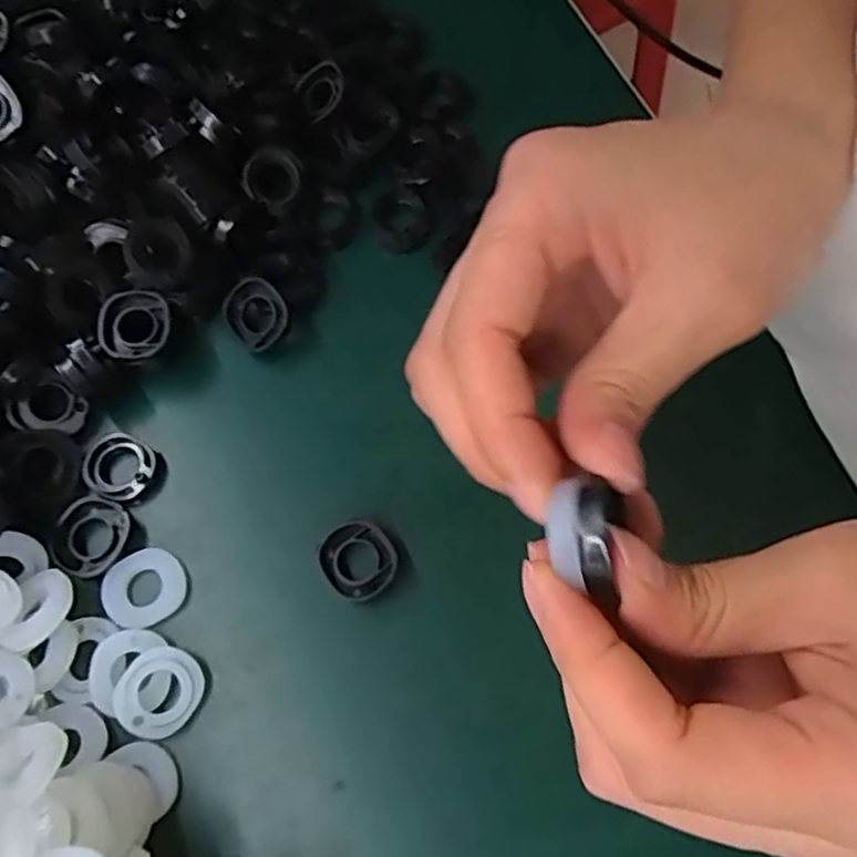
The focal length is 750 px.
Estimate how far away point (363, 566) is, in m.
0.249
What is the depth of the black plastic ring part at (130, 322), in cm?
27.1
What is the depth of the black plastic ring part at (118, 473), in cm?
26.9
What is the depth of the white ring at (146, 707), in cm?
23.8
